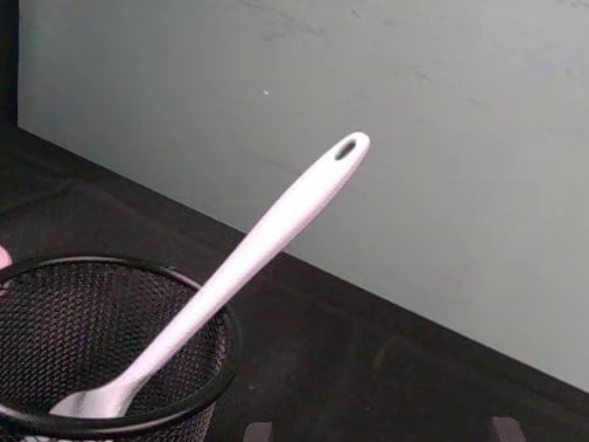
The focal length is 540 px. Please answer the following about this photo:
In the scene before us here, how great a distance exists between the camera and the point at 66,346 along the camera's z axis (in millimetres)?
219

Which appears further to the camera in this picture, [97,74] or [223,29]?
[97,74]

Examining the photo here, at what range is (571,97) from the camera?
59.7 cm

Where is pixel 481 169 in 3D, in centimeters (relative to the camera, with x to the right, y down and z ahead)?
(23.6, -6.6, 66.2)

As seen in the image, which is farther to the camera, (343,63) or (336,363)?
(343,63)

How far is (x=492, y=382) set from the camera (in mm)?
378

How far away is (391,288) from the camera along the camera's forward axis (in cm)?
76.6

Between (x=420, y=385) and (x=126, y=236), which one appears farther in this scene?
(x=126, y=236)

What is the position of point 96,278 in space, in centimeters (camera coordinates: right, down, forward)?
(-7.6, 2.2, 21.4)

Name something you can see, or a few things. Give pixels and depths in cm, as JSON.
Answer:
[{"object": "spoon", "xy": [267, 240], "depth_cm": 19.8}]

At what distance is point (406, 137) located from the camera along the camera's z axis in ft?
2.251

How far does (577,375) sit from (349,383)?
1.691 ft

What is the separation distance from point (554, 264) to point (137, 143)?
0.625m

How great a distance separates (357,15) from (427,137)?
6.76 inches

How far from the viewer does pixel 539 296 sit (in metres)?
0.687

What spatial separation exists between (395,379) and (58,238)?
0.253 metres

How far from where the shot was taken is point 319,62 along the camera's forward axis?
2.293 feet

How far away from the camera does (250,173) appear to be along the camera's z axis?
79.0cm
